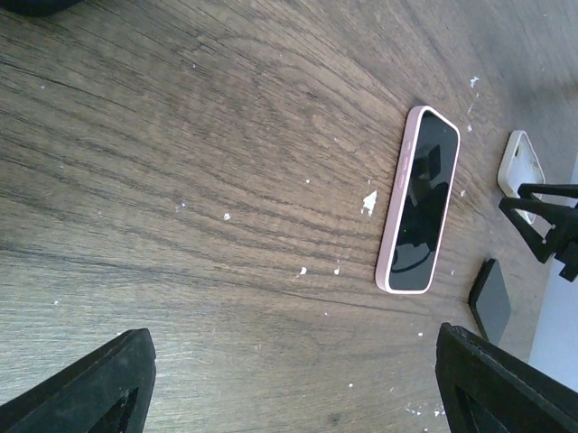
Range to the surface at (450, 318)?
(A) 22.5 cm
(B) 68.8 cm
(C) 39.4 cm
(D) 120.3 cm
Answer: C
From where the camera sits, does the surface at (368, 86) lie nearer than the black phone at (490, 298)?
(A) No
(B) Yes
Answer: B
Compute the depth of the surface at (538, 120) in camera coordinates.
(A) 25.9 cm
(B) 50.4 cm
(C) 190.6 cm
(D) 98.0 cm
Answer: B
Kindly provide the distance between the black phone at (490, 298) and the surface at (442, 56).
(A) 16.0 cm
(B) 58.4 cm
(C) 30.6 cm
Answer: C
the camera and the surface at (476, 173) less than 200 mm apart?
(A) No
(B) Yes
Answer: A
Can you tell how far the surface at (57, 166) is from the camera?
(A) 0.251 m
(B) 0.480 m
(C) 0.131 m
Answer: C
